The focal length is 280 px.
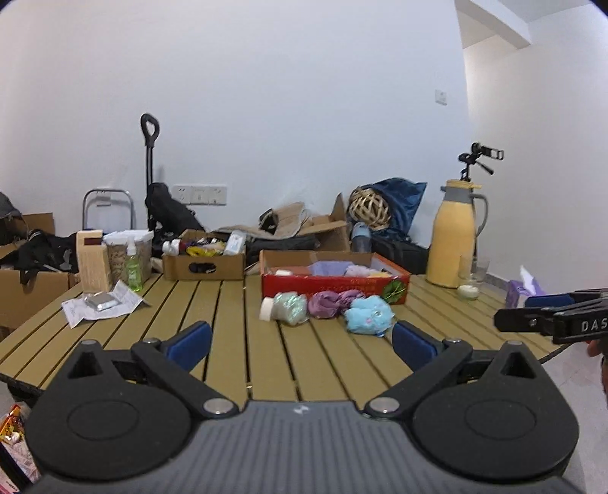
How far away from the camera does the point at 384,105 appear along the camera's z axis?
51.77 inches

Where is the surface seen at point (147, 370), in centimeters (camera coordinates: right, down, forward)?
(-5.0, 3.8, 7.6)

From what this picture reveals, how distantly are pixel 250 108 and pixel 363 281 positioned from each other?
102.9cm

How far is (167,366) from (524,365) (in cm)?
11.5

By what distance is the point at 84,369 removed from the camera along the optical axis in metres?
0.071

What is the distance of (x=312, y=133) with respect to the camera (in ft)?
4.199

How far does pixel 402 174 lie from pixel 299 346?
4.120ft

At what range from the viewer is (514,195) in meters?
1.944

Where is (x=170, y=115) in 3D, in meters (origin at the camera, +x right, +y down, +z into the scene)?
(-0.625, -0.651, 1.119)

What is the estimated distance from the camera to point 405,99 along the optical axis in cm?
132.7

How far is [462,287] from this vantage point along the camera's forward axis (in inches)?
26.42

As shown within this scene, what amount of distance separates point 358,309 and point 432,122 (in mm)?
1386

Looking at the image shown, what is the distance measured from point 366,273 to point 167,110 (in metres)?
1.153

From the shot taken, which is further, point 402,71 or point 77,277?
point 402,71

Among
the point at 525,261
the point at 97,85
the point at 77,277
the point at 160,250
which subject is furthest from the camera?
the point at 525,261

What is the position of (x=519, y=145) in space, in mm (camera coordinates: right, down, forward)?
(1926, -961, 1837)

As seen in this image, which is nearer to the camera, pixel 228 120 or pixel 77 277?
pixel 77 277

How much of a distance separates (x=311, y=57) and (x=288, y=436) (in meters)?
1.533

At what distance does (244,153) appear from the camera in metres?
1.239

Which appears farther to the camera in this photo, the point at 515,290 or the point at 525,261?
the point at 525,261

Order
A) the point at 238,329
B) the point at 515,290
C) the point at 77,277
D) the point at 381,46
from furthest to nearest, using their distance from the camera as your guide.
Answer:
1. the point at 381,46
2. the point at 77,277
3. the point at 515,290
4. the point at 238,329

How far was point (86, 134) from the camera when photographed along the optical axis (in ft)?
3.350

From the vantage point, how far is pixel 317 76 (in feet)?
3.986
